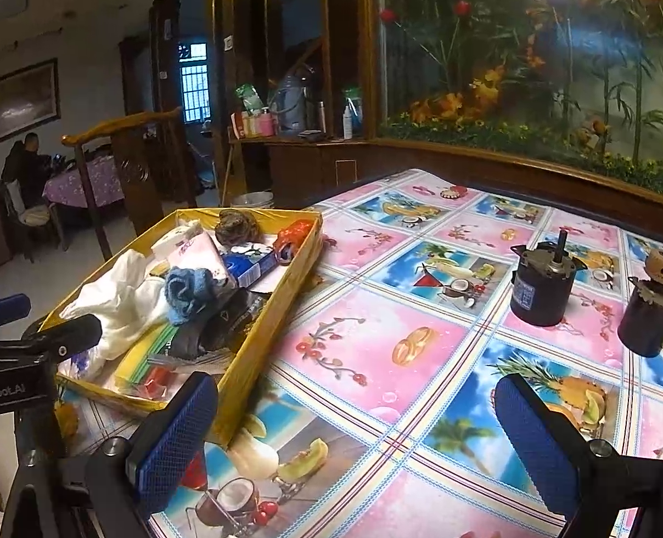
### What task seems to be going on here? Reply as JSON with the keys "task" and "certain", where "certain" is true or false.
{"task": "possibly picking up or sorting items on a table with a gripper", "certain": false}

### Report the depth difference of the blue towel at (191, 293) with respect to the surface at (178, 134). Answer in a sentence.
I'd say -81.9 cm.

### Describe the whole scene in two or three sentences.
A two-jawed gripper with blue pads is held over a table covered with a colorful, fruit-patterned cloth. On the table are a yellow-sided box full of mixed items and black cylindrical objects that look like motors. Behind it are a wooden chair, a shelf with bottles, a decorative panel of plants and flowers, and a person sitting in the background.

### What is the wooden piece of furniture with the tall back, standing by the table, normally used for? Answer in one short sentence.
It is used for sitting on.

